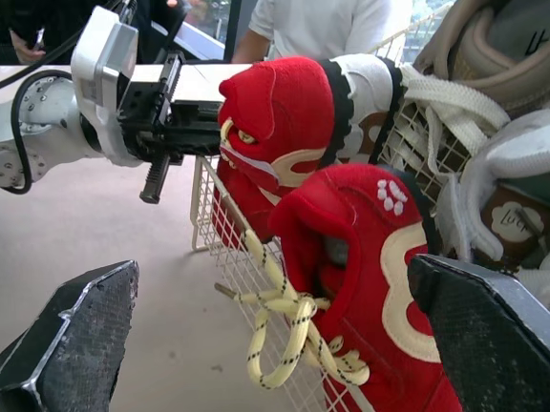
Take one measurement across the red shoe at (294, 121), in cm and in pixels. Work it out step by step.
Real size ≈ 13.1 cm
Edges: (221, 180), (375, 57)
Size in pixels = √((375 - 221)² + (180 - 57)²) = 197 px
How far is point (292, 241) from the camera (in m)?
0.16
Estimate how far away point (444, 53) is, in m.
0.23
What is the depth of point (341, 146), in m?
0.23
